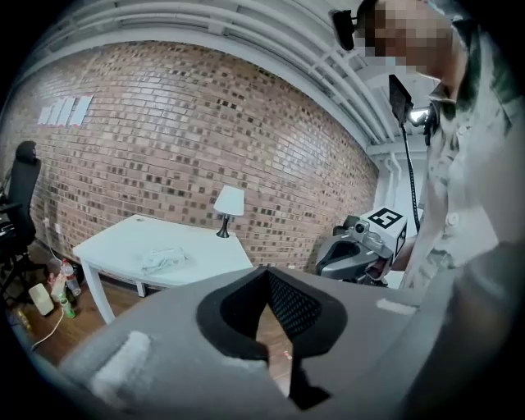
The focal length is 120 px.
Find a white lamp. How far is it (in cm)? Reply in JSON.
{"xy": [230, 200], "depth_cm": 78.1}
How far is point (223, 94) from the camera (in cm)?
75.8
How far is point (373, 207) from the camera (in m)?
2.069
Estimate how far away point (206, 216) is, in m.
0.886
